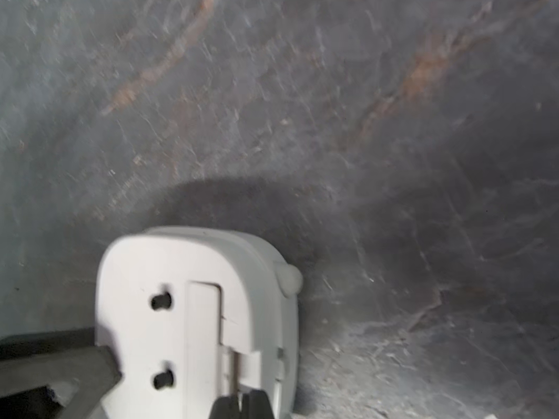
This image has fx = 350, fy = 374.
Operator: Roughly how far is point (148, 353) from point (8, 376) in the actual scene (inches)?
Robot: 2.2 inches.
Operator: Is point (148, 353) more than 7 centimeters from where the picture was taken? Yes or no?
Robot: Yes.
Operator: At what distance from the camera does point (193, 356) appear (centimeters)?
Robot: 13.2 centimeters.
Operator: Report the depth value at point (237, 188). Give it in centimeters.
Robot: 17.0 centimeters.
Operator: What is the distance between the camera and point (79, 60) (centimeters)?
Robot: 23.1 centimeters.
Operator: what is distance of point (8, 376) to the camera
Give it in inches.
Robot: 5.1 inches.
